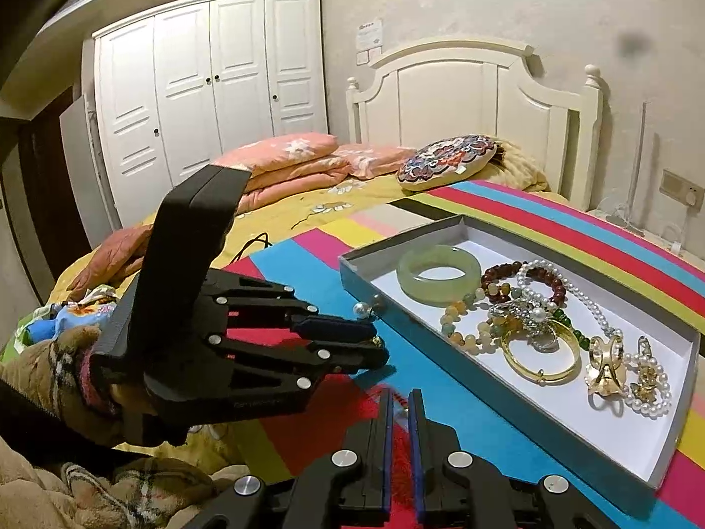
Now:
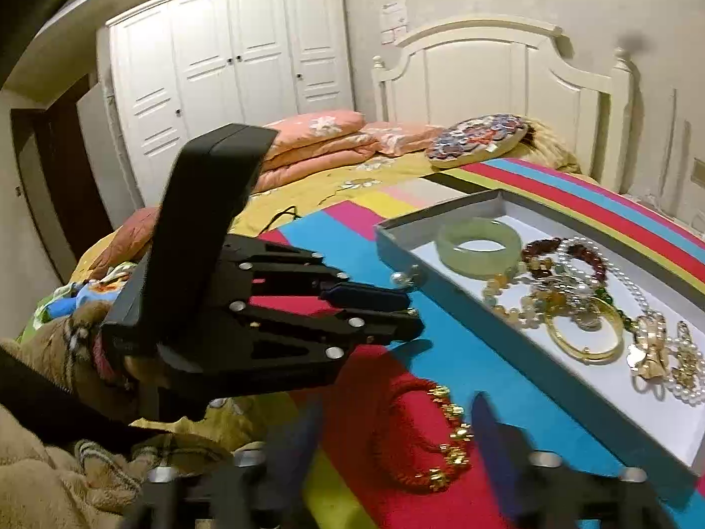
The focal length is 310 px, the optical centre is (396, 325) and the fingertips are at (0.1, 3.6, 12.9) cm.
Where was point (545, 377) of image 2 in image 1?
[499, 401]
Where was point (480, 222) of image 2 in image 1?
[441, 249]
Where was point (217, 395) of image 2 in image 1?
[198, 422]
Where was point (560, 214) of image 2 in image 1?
[520, 238]
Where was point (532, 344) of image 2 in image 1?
[485, 370]
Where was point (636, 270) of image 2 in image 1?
[597, 290]
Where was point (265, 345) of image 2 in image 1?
[242, 376]
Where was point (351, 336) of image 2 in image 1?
[319, 367]
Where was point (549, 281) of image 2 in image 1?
[506, 306]
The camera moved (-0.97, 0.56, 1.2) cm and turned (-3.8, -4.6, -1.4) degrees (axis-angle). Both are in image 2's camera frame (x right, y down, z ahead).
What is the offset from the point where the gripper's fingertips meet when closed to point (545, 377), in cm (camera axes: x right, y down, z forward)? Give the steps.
In image 1: (499, 401)
Lens distortion: too large to triangulate
Depth ≈ 15.3 cm
Right of the camera ≈ 8.1 cm
Down from the camera ≈ 2.9 cm
Offset = (right, down, depth) − fingertips = (8.1, 2.9, 15.3) − (0.1, 3.6, 12.9) = (8.0, -0.7, 2.4) cm
Between the fingers? no
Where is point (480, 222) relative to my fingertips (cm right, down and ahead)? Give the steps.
In image 1: (441, 249)
Lens distortion: too large to triangulate
Depth ≈ 27.6 cm
Right of the camera ≈ 7.9 cm
Down from the camera ≈ -9.8 cm
Offset = (right, down, depth) − fingertips = (7.9, -9.8, 27.6) − (0.1, 3.6, 12.9) = (7.8, -13.4, 14.7) cm
Between the fingers? no
